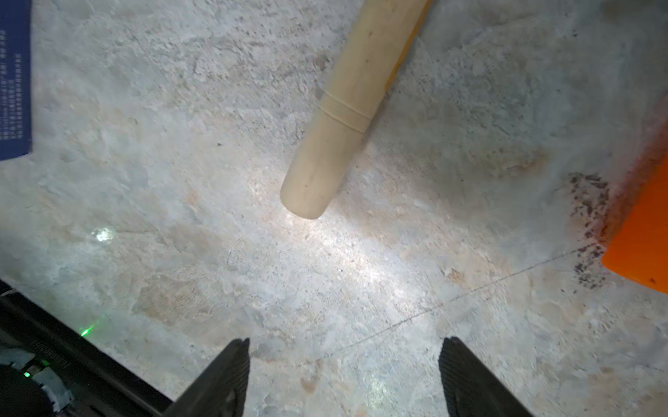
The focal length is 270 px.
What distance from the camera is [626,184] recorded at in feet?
0.374

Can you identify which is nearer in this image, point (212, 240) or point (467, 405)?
point (467, 405)

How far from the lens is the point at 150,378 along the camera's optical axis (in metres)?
0.221

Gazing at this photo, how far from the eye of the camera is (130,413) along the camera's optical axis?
22.7cm

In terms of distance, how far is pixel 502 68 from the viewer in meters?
0.109

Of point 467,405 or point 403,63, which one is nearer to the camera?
point 467,405

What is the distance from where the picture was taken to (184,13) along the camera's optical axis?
0.128m

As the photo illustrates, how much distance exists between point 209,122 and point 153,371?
0.632 ft

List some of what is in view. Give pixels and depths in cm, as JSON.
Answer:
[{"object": "wooden handle", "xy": [343, 98], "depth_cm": 10.2}]

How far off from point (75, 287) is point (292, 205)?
19.9 cm

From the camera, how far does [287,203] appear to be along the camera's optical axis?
121 millimetres

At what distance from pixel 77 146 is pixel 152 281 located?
0.090 meters

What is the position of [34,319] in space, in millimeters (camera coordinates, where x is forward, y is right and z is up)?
(224, -238, -82)

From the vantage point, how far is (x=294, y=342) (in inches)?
7.09

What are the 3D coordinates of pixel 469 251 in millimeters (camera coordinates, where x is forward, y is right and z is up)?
(138, 69, -20)

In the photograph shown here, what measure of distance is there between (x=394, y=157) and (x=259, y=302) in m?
0.119

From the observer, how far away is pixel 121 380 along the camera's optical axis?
0.227 meters

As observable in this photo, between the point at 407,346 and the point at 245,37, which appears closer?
the point at 245,37
